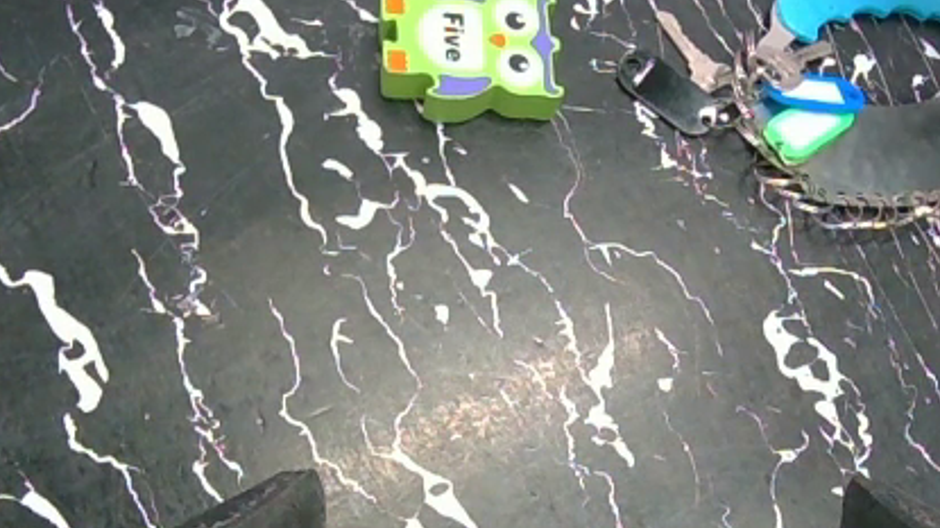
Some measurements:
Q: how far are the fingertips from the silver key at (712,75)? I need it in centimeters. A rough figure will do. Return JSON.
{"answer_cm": 29}
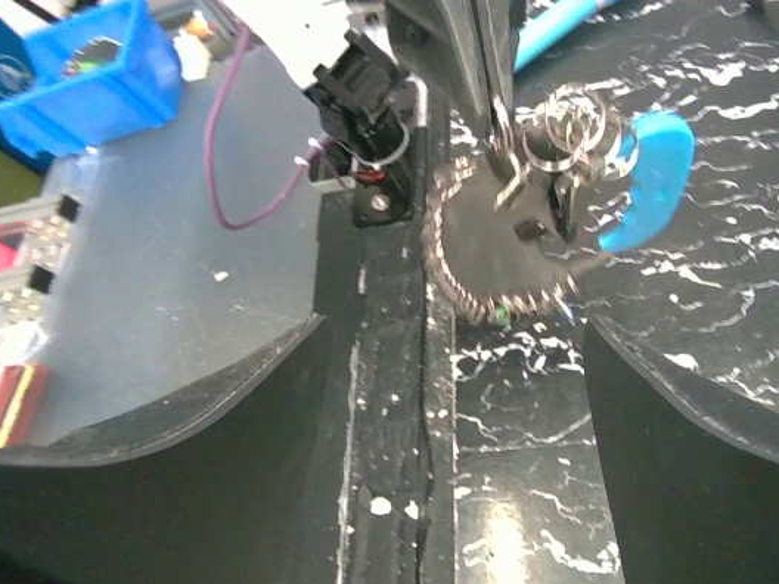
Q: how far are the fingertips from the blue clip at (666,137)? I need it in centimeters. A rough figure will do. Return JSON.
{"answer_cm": 13}
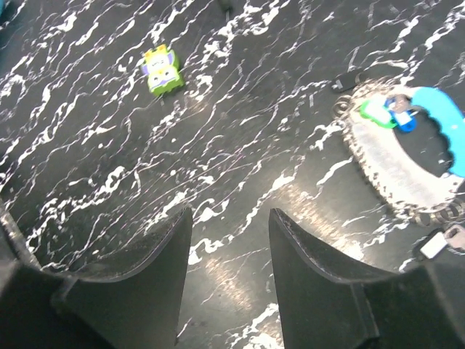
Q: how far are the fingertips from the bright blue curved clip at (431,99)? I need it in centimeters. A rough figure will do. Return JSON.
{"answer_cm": 33}
